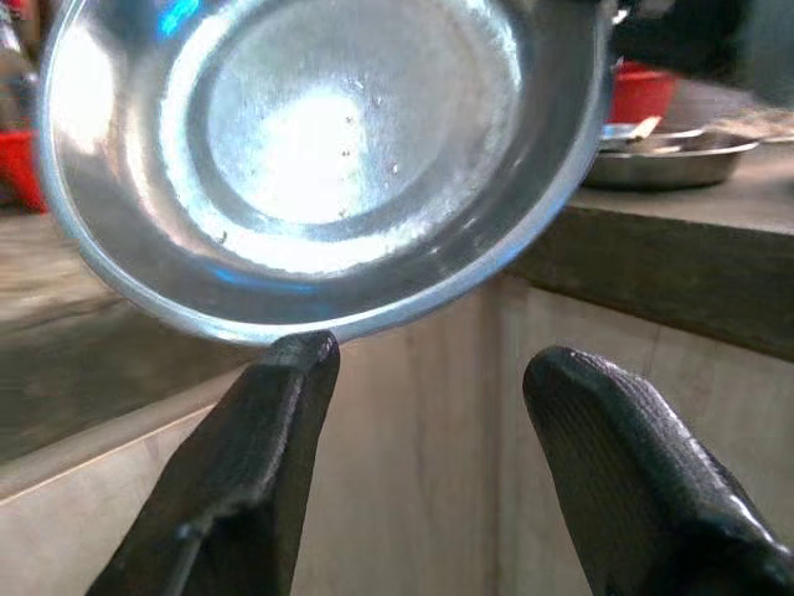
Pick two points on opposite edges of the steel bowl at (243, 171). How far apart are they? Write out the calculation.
Real size ~ 16.7 cm
Edge pixels: (42, 171), (584, 171)
Apparent size = 584 - 42 = 542 px
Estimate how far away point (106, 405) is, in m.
0.315
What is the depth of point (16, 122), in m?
0.554
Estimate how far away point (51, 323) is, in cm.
28.7
